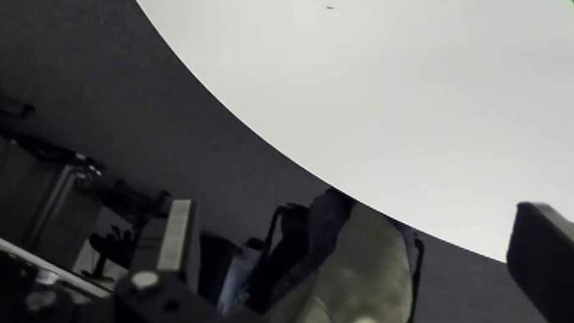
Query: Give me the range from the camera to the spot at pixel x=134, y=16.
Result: about 7.2ft
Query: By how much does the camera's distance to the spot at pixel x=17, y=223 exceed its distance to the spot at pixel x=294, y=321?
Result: about 7.9ft
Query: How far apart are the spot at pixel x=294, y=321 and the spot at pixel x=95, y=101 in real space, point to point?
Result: about 6.2ft
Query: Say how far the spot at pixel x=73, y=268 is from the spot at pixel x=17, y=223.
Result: about 1.8ft
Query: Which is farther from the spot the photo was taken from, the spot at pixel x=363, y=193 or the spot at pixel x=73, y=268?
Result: the spot at pixel x=73, y=268
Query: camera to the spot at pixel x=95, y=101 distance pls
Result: about 10.0ft
